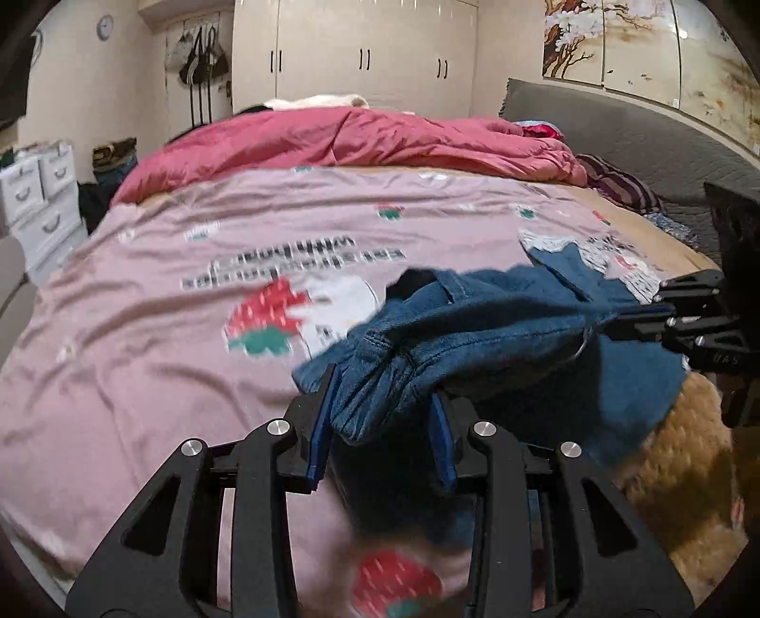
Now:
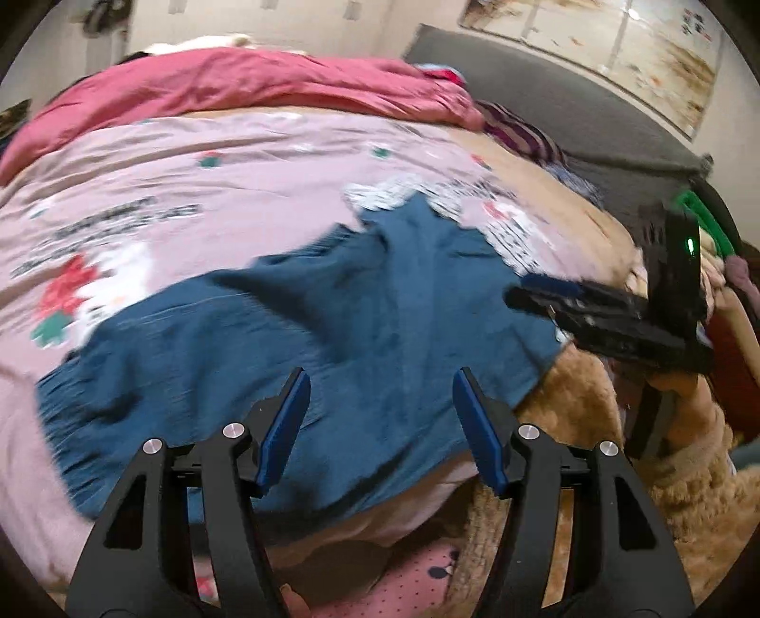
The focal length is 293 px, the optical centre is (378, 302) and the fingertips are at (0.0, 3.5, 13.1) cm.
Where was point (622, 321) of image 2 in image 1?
[724, 335]
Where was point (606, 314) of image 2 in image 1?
[710, 329]
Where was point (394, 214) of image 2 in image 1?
[558, 256]
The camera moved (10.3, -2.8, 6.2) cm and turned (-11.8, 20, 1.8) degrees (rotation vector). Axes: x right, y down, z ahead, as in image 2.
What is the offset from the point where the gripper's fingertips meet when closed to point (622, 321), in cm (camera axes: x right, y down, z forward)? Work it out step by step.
Match in image 1: (724, 335)
Lens distortion: too large to triangulate
Depth by eye ≈ 13.2 cm
Right of the camera ≈ 14.8 cm
Down from the camera ≈ 1.1 cm
Offset = (right, down, depth) − fingertips = (14.8, 1.1, 13.2) − (0.0, 3.5, 13.1) = (14.8, -2.4, 0.1) cm
Between the fingers? no
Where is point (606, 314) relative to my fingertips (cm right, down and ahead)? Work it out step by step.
Match in image 1: (710, 329)
Lens distortion: too large to triangulate
Depth by eye ≈ 14.3 cm
Right of the camera ≈ 14.3 cm
Down from the camera ≈ 0.8 cm
Offset = (right, down, depth) − fingertips = (14.3, 0.8, 14.3) − (0.0, 3.5, 13.1) = (14.3, -2.7, 1.2) cm
Between the fingers? no
